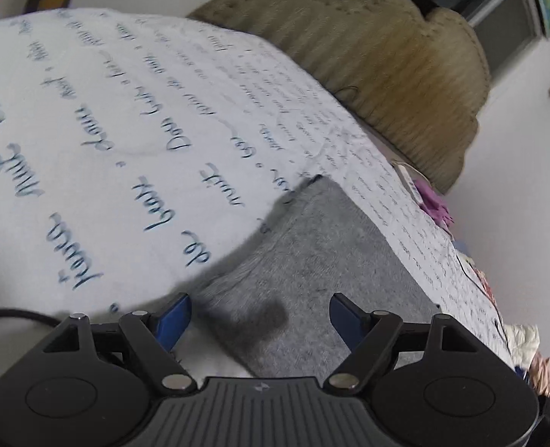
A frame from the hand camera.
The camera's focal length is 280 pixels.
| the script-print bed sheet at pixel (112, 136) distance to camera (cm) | 17 |
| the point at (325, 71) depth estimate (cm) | 94 |
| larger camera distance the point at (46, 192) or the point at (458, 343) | point at (46, 192) |
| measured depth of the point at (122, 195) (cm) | 15 |
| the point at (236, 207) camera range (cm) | 22 |
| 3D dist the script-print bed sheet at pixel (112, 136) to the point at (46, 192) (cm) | 7 |
